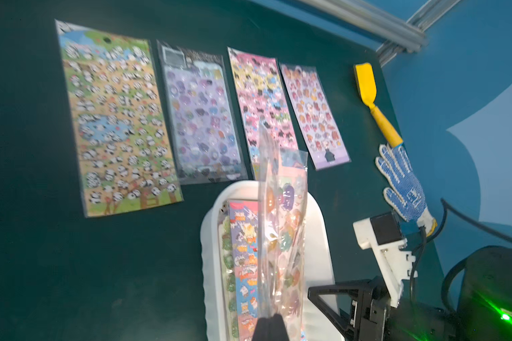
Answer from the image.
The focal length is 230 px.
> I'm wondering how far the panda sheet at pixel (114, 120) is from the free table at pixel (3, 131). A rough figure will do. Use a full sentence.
In the real scene, the free table at pixel (3, 131) and the panda sheet at pixel (114, 120) are separated by 9 centimetres, point to point.
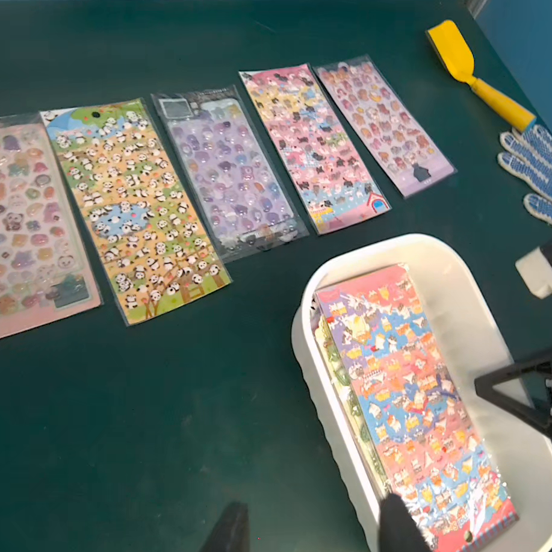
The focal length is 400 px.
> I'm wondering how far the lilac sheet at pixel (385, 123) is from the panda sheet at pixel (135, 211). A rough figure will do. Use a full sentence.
In the real scene, the panda sheet at pixel (135, 211) and the lilac sheet at pixel (385, 123) are separated by 32 centimetres, point to point.
